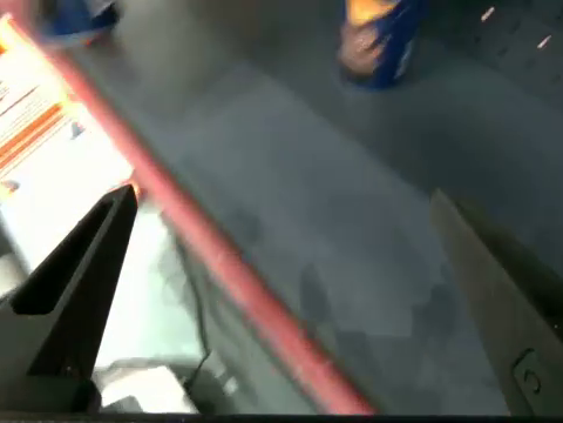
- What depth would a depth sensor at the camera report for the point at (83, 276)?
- 8.3 cm
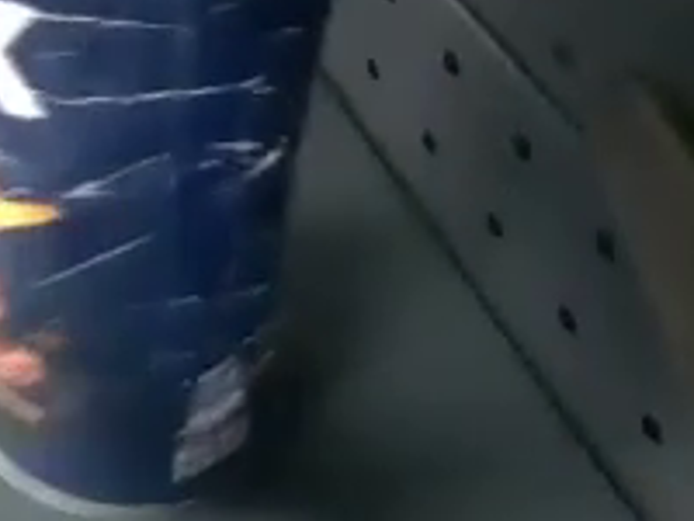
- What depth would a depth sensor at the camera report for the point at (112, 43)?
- 12.3 cm
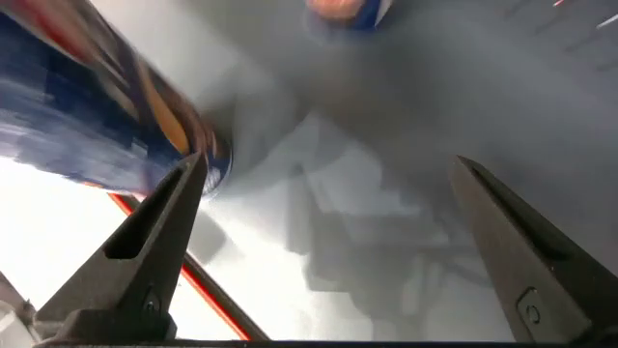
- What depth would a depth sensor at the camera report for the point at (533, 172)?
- 22.9 cm
